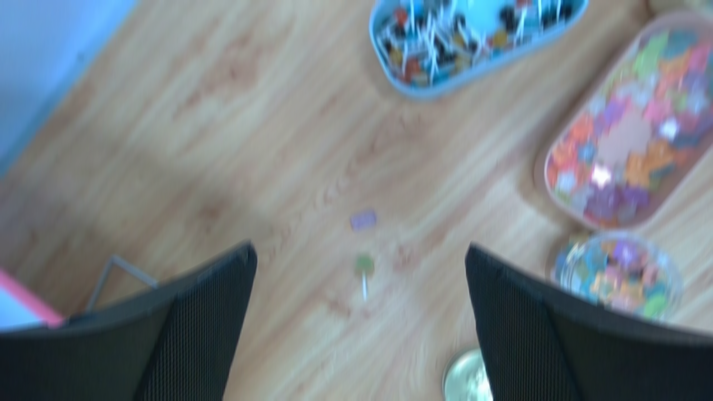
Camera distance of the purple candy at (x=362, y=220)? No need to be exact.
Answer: The depth is 0.38 meters.
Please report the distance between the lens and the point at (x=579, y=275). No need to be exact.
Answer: Maybe 0.30 meters.
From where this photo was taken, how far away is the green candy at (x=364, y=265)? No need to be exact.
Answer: 0.38 meters, roughly.
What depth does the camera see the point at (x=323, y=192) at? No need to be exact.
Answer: Its depth is about 0.39 meters.
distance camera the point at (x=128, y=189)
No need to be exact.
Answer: I'd say 0.43 meters.
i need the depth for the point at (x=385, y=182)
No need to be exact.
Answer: Somewhere near 0.38 meters.
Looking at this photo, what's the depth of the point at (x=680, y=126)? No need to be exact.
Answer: The camera is 0.32 meters from the point at (x=680, y=126).
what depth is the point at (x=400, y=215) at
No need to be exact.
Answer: It's roughly 0.38 meters from the lens.
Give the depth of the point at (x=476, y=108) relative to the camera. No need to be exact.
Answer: Its depth is about 0.36 meters.
